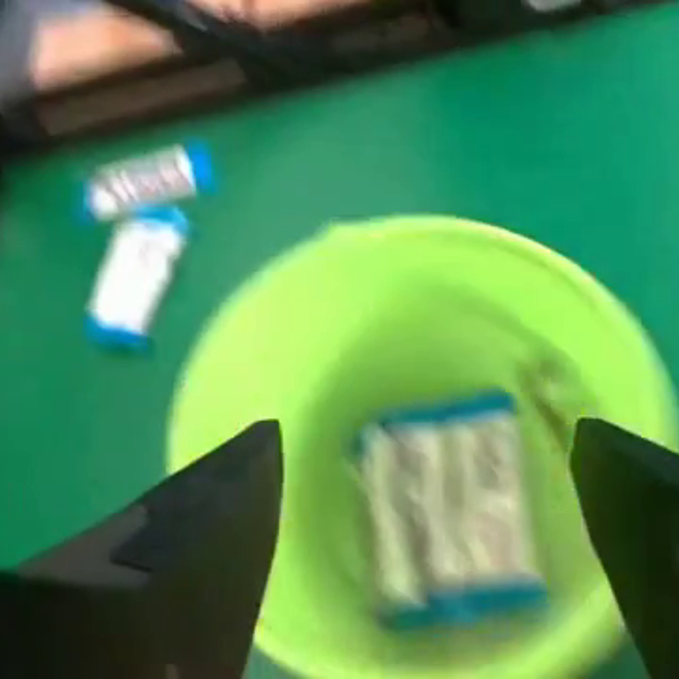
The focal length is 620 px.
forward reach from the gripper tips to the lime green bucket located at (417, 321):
145 millimetres
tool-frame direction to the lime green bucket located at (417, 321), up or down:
down
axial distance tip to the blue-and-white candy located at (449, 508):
121 millimetres
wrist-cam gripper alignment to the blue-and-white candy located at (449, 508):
18 millimetres right, then 100 millimetres down
